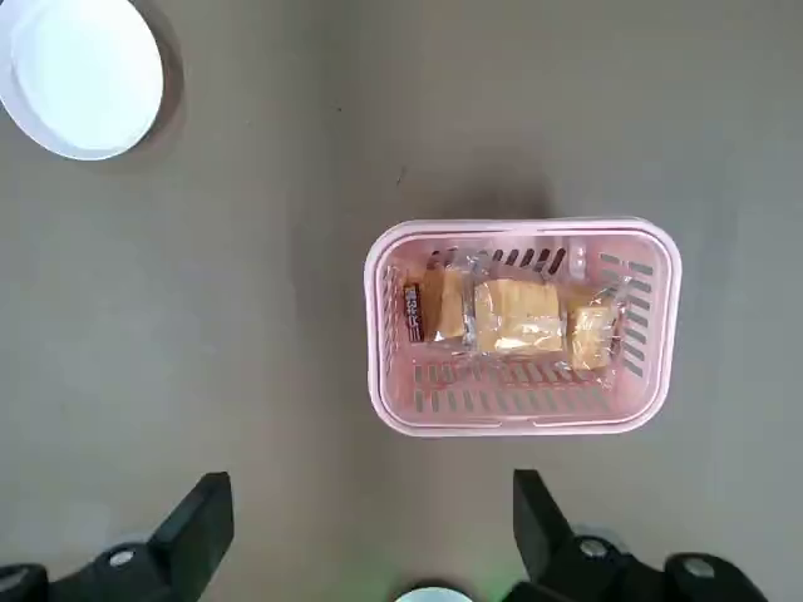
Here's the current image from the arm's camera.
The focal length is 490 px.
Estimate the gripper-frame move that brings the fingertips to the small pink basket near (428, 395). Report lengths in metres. Right: 0.034 m; down: 0.083 m; forward: 0.346 m
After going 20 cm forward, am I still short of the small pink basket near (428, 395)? Yes
